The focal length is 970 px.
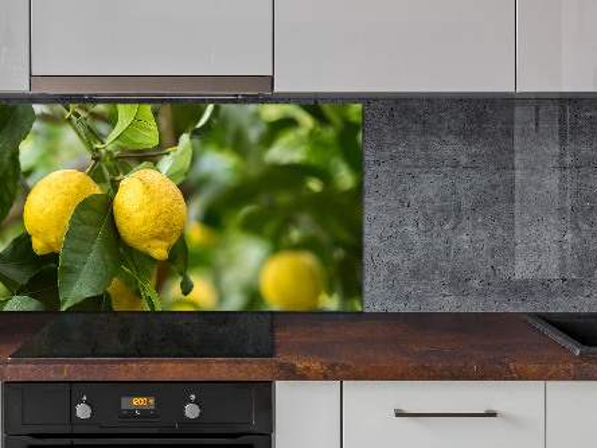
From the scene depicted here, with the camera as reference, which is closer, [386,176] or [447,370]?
[447,370]

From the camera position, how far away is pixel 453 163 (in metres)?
2.44

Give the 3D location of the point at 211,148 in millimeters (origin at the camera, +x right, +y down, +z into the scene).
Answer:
(-211, -183, 2363)

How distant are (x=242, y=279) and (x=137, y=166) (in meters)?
0.37

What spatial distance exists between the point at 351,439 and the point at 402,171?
84 centimetres

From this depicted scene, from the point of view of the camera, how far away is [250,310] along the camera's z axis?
241 cm

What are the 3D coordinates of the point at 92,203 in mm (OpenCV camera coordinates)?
(-464, -45, 2179)

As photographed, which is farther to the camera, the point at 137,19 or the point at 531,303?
the point at 531,303

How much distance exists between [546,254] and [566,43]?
0.60 meters

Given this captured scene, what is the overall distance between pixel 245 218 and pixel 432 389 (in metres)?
0.75

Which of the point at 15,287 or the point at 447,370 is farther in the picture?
the point at 15,287

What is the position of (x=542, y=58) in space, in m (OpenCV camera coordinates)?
(0.52, -0.35, 2.07)

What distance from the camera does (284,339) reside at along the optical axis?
203 centimetres

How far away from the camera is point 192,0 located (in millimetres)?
2046

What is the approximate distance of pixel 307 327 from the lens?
2.20m

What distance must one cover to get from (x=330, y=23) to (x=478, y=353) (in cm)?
75

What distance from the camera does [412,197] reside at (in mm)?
2443

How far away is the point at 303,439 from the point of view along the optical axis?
1.81m

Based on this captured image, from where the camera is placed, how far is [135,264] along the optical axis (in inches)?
89.8

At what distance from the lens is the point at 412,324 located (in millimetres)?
2238

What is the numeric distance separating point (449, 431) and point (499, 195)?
0.81 metres
